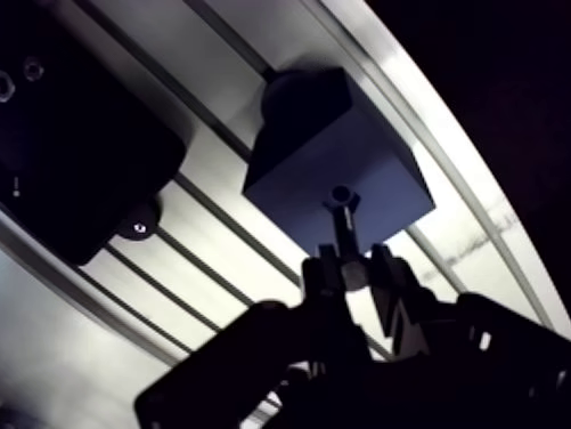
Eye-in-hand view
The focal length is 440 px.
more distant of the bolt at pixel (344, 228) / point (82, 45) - point (82, 45)
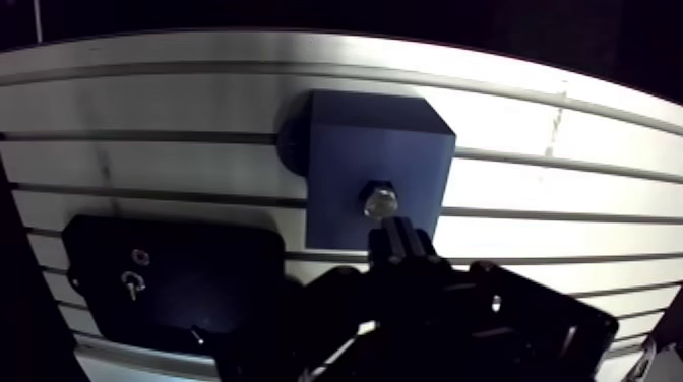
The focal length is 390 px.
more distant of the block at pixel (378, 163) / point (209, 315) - point (209, 315)
